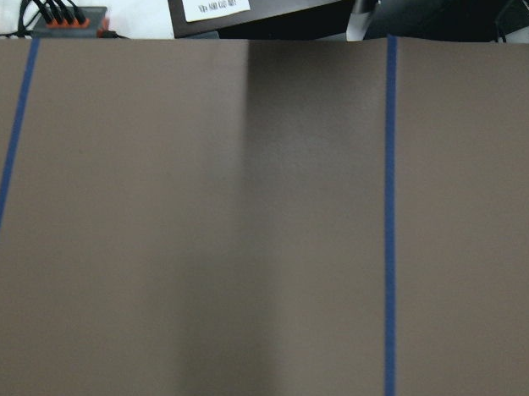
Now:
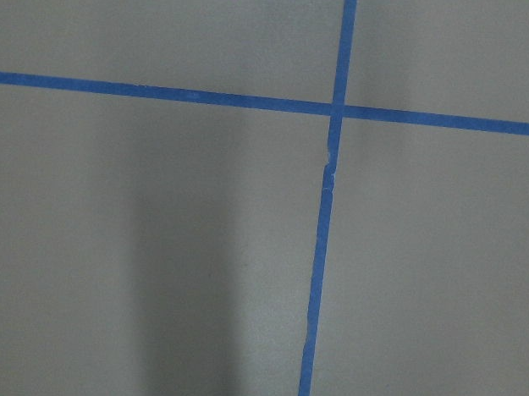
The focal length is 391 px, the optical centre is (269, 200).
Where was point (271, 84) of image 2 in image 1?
out of view
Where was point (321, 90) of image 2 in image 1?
out of view
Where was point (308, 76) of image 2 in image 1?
out of view
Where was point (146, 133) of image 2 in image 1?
out of view
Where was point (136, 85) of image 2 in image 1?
out of view
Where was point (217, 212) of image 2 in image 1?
out of view
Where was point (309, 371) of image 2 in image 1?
out of view
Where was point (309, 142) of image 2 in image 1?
out of view
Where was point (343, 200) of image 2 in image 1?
out of view
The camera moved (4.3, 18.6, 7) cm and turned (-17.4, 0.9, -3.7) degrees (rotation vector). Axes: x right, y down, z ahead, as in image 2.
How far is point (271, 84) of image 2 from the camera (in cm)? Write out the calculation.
Same point in image 1: out of view, so can't triangulate
Depth by eye ≈ 32.7 cm
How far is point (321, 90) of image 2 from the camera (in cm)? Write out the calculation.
Same point in image 1: out of view, so can't triangulate
Depth by eye ≈ 32.7 cm
